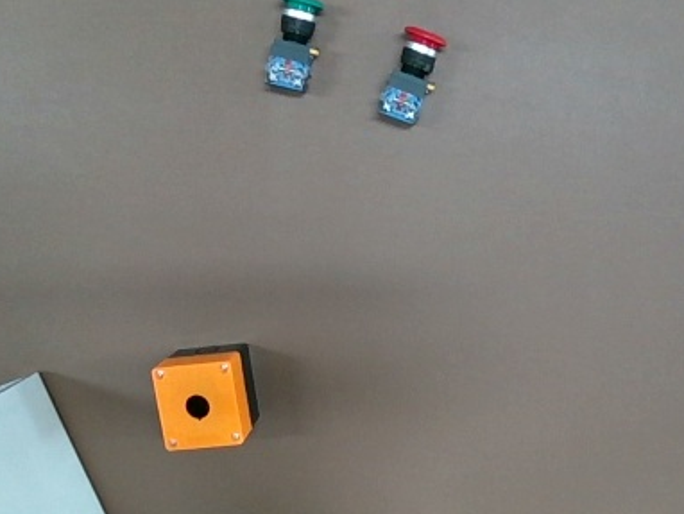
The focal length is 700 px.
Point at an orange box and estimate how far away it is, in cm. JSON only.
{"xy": [203, 387], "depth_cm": 61.3}
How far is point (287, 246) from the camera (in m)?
0.650
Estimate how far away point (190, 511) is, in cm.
70.5
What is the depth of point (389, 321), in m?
0.659
